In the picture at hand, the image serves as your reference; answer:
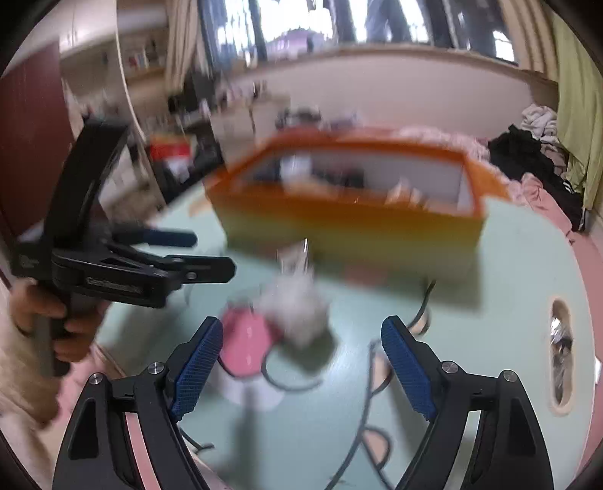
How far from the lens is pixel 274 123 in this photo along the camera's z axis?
142.5 centimetres

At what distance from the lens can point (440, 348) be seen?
0.120 metres

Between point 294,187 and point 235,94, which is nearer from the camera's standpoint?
point 294,187

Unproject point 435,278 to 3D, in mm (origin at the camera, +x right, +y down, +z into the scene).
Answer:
(100, 24, 153)

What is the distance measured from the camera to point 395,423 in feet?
0.308

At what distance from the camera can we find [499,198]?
218 mm

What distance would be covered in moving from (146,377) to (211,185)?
7.62 inches

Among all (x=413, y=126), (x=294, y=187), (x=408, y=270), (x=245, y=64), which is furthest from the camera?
(x=245, y=64)

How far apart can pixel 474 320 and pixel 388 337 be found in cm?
8.2

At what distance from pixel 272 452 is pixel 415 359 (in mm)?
96

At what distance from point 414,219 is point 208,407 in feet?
0.587

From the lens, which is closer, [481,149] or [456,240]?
[456,240]

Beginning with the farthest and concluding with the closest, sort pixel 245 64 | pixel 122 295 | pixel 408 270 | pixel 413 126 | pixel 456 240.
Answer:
pixel 245 64 → pixel 413 126 → pixel 408 270 → pixel 456 240 → pixel 122 295

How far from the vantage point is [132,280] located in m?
0.095

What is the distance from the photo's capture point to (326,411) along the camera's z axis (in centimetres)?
10.9

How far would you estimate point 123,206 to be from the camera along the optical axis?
4.621ft

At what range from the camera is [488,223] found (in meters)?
0.189

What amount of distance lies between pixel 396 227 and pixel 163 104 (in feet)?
7.833

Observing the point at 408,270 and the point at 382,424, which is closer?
the point at 382,424

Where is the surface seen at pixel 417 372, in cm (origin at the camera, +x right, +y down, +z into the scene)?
(4.3, 4.7, 7.0)

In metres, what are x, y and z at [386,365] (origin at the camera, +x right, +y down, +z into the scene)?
(0.051, 0.072, 0.122)

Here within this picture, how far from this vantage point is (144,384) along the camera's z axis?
5.6 centimetres

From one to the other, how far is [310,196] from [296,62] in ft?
5.407
